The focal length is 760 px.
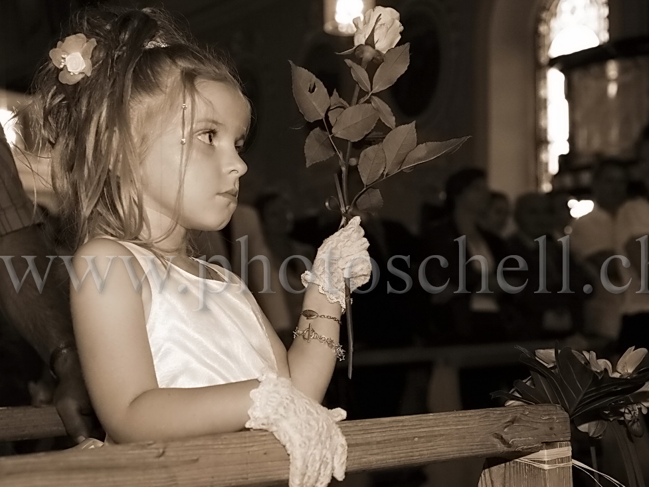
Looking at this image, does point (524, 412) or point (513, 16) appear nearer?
point (524, 412)

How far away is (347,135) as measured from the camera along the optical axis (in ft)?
3.89

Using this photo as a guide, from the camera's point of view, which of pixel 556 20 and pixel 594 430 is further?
pixel 556 20

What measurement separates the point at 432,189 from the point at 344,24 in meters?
1.07

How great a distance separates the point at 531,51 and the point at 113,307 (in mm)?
4059

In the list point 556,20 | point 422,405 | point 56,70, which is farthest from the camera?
point 556,20

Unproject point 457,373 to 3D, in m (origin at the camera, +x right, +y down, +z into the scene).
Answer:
(0.72, 0.71, 4.09)

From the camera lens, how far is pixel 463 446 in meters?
1.01

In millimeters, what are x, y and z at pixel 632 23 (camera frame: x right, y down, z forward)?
(1722, -1229, 4206)

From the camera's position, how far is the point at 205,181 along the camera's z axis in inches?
47.1

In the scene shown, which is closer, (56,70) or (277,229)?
(56,70)

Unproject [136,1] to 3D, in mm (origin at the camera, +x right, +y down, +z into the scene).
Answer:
(-719, -925, 2911)

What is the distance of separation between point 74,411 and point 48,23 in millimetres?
1605

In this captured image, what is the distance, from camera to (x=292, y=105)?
156 inches

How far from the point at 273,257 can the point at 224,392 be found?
2.78 meters

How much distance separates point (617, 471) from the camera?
119 inches

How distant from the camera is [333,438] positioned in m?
0.86

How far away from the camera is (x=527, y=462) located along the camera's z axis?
1.14m

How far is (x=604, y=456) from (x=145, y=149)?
8.42ft

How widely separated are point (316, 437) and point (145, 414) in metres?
0.26

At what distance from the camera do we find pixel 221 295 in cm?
129

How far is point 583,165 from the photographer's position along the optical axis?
4338 mm

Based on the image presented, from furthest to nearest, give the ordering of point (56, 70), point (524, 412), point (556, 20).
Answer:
point (556, 20) → point (56, 70) → point (524, 412)
